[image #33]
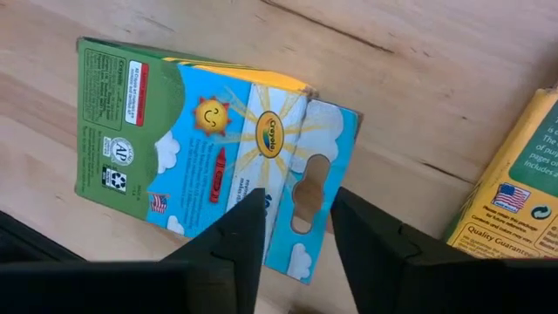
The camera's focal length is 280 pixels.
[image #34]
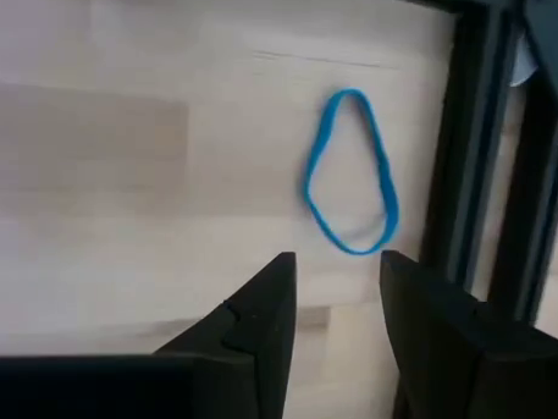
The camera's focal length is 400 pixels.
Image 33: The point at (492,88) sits 0.11 metres from the camera.
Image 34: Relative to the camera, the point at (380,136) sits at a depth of 0.18 metres.
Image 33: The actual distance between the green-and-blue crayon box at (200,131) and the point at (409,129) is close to 0.09 metres.
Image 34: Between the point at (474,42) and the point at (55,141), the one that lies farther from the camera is the point at (474,42).
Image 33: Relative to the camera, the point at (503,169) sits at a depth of 0.10 metres.
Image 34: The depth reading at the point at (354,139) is 0.18 metres.
